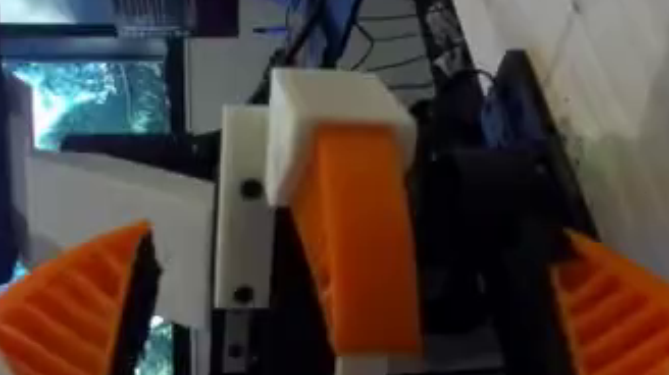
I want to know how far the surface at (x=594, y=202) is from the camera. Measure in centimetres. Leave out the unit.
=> 41.2
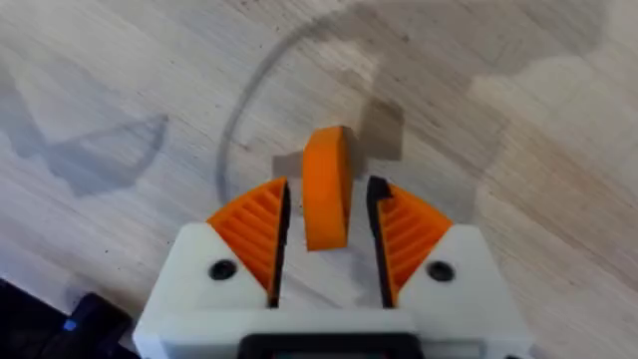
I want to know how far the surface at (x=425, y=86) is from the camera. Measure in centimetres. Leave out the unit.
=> 22.5
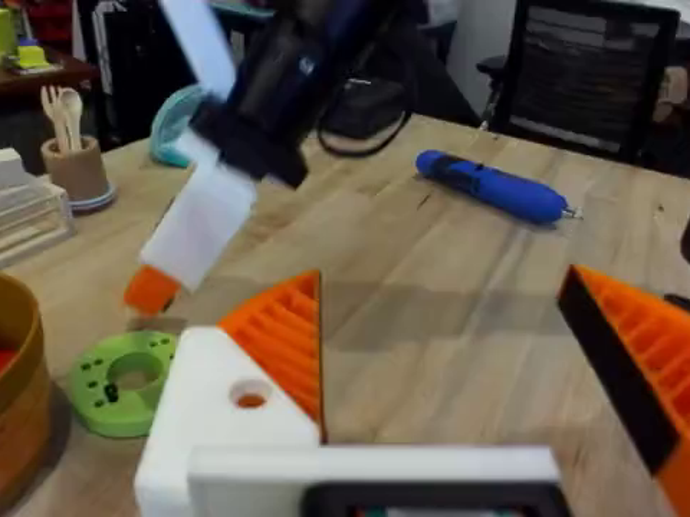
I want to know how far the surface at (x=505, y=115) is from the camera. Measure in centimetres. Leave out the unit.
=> 183.1
